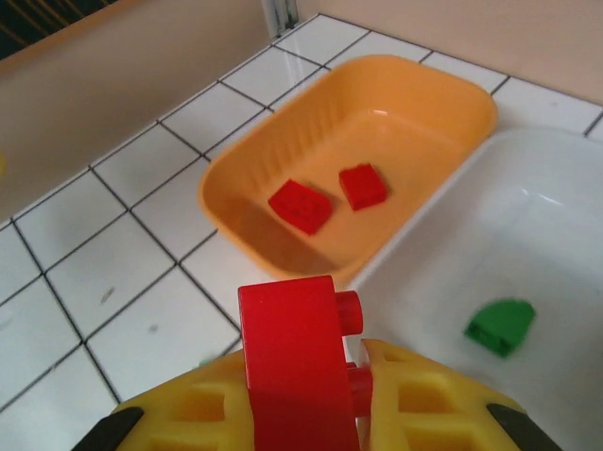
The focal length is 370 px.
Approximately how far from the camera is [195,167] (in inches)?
16.35

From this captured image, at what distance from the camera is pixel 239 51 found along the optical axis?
1.953ft

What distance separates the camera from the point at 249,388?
6.8 cm

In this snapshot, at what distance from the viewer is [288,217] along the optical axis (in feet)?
1.082

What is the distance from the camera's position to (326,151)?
0.391 meters

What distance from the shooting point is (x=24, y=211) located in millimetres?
420

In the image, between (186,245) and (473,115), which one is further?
(186,245)

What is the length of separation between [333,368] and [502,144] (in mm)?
276

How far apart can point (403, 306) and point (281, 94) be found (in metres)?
0.308

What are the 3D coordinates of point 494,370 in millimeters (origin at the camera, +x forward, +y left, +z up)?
(248, -130, -98)

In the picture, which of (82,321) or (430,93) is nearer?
(82,321)

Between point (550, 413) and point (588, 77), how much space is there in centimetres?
32.2

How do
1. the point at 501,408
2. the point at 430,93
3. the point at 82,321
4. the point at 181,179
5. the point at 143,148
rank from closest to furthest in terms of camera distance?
the point at 501,408
the point at 82,321
the point at 430,93
the point at 181,179
the point at 143,148

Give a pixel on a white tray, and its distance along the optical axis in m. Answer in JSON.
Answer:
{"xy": [528, 235], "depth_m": 0.300}

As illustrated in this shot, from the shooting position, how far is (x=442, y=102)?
1.141 ft

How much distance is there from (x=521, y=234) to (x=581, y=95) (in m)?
0.193

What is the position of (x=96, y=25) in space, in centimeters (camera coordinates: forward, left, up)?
(44.4, 24.5, 23.9)

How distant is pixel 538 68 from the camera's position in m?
0.393
